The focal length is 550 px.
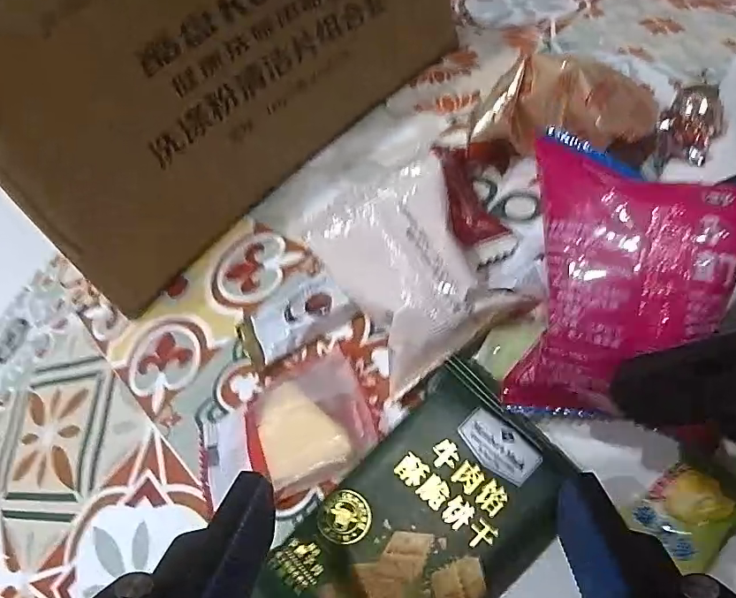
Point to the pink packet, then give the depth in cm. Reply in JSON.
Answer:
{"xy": [635, 274], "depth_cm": 9.9}

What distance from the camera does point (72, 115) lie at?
168 mm

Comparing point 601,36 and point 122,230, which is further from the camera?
point 601,36

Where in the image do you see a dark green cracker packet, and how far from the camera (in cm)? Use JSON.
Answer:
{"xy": [414, 556], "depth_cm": 11.9}

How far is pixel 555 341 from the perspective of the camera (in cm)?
10.8

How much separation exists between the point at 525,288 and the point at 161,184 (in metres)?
0.15

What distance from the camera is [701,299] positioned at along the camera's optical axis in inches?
3.62

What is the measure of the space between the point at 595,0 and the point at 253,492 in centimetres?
33.7

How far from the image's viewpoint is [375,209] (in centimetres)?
16.5

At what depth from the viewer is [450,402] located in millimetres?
137

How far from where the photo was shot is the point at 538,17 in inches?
11.32

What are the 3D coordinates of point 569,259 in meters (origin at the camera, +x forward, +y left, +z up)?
(0.106, -0.041, 0.009)

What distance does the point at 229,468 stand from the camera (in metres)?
0.16

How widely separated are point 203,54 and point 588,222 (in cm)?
16.2

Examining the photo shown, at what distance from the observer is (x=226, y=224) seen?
24.0 cm

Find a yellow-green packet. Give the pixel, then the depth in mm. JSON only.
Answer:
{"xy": [697, 512], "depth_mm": 98}

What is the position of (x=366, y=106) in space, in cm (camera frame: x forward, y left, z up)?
(26.2, 0.2, 9.7)

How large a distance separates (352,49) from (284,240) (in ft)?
0.32

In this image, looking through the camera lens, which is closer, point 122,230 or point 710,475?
point 710,475
